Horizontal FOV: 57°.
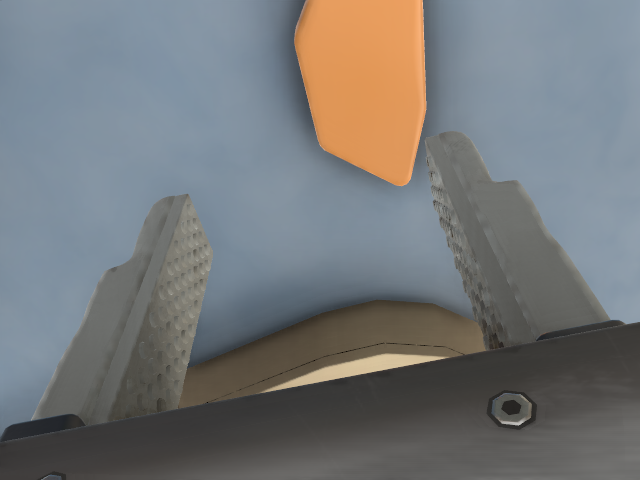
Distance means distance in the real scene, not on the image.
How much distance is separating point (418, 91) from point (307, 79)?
3.5 cm

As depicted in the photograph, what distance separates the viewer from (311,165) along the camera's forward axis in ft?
0.695

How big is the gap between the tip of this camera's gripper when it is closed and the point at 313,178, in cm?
6.3

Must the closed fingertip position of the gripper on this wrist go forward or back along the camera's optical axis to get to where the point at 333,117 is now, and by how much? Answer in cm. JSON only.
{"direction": "forward", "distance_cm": 3.5}

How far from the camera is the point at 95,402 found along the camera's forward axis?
0.093 meters

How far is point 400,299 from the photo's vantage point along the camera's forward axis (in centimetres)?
24.7

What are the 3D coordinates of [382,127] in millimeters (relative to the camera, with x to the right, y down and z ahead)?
(20, -36, 189)

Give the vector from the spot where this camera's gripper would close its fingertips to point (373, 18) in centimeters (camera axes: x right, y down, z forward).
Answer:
(1.7, -5.4, 1.8)

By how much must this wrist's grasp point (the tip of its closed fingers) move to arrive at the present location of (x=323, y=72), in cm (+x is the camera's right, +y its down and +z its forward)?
(0.3, -4.0, 2.7)

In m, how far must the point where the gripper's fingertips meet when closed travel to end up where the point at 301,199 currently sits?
0.068

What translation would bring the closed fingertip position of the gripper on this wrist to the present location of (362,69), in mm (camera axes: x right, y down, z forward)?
(15, -41, 26)

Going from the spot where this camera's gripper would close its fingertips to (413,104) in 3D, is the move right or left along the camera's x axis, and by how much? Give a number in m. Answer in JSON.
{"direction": "right", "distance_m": 0.031}

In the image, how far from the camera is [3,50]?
187 millimetres

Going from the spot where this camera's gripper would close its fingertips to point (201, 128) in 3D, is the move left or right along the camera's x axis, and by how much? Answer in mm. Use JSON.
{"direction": "left", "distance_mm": 39}

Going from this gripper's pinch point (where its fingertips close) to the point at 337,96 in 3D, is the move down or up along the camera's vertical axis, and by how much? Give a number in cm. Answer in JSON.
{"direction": "up", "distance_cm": 3.4}

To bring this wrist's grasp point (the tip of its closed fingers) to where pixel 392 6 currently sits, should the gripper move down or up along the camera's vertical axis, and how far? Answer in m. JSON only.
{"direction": "up", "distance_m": 0.057}

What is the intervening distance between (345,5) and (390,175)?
0.057 meters

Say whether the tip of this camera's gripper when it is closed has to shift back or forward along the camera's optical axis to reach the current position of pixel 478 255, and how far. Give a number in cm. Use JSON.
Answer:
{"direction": "back", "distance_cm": 5.2}

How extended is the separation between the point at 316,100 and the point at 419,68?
0.033m

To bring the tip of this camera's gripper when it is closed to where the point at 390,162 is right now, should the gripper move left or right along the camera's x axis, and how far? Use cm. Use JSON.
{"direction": "right", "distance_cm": 2.6}
